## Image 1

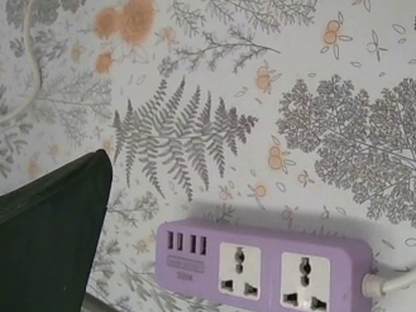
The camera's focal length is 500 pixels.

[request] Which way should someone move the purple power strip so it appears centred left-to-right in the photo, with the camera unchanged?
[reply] Left.
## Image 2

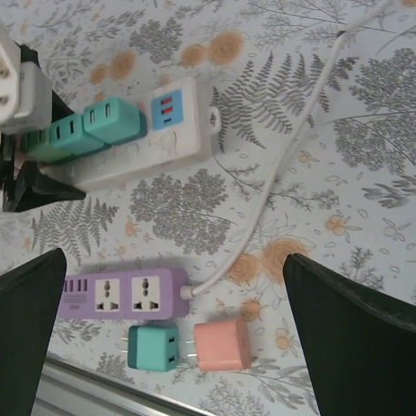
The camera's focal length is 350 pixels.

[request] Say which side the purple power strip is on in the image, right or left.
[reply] Left.
